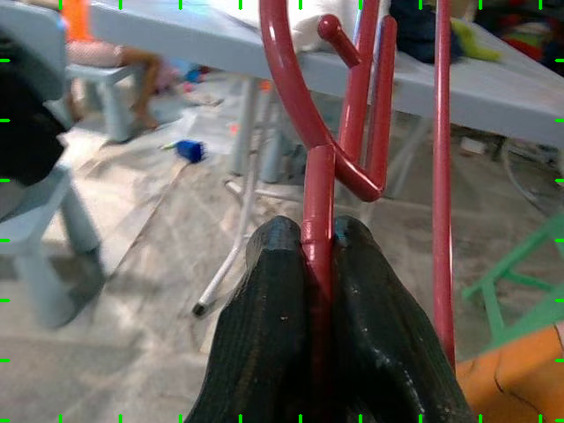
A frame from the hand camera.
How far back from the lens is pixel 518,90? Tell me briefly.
About 467 millimetres from the camera.
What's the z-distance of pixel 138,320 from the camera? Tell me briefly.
About 904 millimetres from the camera.
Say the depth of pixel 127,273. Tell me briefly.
It's roughly 1003 millimetres from the lens.
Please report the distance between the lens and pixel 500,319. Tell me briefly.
Looks like 968 millimetres.
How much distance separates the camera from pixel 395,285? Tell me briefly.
That's 65 millimetres.
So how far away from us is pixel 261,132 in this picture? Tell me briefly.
936 millimetres from the camera.
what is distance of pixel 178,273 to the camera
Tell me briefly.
Maybe 1031 millimetres.
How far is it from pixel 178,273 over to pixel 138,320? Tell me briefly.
172 millimetres or so.
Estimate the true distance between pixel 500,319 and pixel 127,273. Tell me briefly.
Somewhere around 1042 millimetres.
